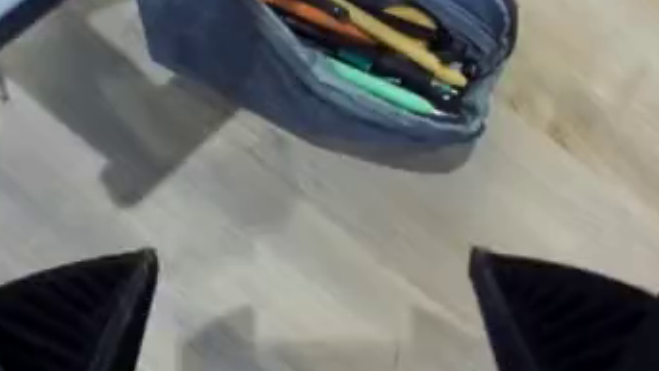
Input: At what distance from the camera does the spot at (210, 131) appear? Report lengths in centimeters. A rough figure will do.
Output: 46 centimeters
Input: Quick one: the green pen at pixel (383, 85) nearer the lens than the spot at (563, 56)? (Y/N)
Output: Y
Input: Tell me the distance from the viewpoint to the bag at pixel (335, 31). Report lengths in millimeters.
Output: 439 millimeters
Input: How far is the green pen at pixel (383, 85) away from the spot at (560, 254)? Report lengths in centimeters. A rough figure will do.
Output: 17 centimeters
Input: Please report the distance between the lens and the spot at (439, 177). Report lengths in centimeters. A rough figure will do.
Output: 47 centimeters
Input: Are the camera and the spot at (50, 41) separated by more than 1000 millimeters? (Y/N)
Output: N
